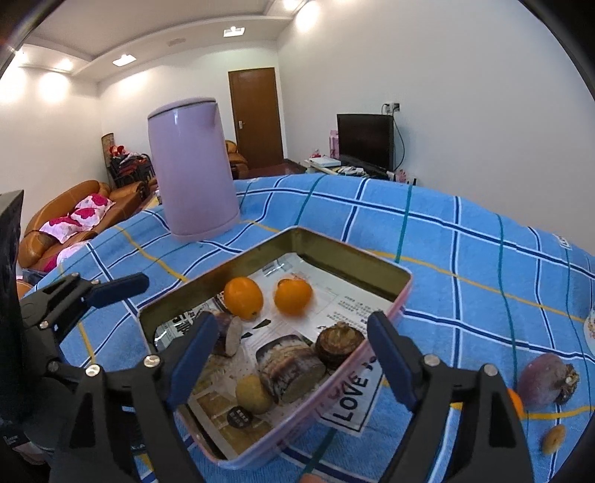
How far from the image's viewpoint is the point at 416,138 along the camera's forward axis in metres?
1.300

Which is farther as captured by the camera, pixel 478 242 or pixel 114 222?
pixel 114 222

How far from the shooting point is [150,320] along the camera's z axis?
17.3cm

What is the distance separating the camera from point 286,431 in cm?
9.2

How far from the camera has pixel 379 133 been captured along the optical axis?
4.885 feet

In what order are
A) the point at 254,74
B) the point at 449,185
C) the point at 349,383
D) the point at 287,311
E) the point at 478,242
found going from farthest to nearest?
the point at 254,74 → the point at 449,185 → the point at 478,242 → the point at 287,311 → the point at 349,383

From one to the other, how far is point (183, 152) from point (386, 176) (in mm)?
1560

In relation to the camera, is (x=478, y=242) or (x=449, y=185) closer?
(x=478, y=242)

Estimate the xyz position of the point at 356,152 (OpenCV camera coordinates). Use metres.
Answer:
(0.592, -0.925, 1.853)

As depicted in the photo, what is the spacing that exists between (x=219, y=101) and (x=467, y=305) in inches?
177.46

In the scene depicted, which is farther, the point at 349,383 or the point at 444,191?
the point at 444,191

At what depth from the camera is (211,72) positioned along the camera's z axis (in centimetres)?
298.0

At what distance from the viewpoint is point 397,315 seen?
0.534ft

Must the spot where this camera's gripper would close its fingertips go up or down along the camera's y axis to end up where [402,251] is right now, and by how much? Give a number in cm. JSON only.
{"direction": "up", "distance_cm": 4.0}

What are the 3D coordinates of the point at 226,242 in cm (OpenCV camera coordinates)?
(-9.8, -1.8, 33.5)

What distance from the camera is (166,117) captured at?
0.251m

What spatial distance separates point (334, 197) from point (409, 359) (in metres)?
0.305

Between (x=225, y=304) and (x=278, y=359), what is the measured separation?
92mm

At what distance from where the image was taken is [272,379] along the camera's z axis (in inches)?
4.94

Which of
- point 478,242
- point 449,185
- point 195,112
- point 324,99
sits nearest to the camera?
point 478,242

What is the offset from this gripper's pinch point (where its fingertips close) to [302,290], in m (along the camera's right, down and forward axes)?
(0.009, -0.004, 0.074)

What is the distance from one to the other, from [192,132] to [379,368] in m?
0.361

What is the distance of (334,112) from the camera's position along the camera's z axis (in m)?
2.185

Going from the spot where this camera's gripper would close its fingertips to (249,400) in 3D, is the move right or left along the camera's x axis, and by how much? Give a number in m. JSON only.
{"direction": "left", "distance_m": 0.028}

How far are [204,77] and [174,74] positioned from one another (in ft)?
1.954

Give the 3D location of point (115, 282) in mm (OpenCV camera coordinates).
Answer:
(-135, 22, 137)

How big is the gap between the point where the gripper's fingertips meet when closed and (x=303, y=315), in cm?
8.4
